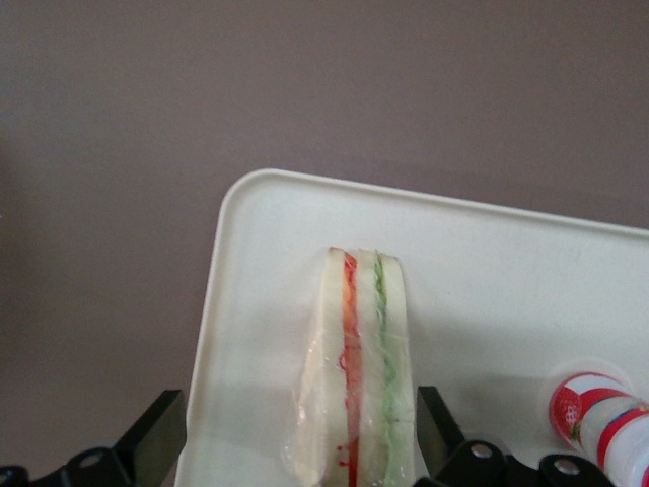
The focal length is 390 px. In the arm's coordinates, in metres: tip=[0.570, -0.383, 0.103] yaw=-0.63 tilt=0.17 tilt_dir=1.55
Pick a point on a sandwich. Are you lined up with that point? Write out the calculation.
Sandwich: pixel (360, 375)
Where the gripper would land: (311, 347)
Offset right in the image ≈ 0.025 m
Offset up in the image ≈ -0.011 m
Image right, in the arm's axes = (cos(yaw), sin(yaw)) = (cos(-0.63), sin(-0.63)) = (0.808, -0.589)
Image up, in the arm's axes = (-sin(yaw), cos(yaw)) = (0.589, 0.808)
Move = offset right × image right + offset up × image up = 0.025 × (0.808, -0.589) + (-0.011) × (0.589, 0.808) = (0.014, -0.024) m
Goal = tip + move = (0.570, -0.383) + (0.014, -0.024) = (0.584, -0.407) m
Distance to move = √(0.014² + (-0.024)²) = 0.028 m
Lined up (within 0.02 m)? 0.028 ≥ 0.02, so no
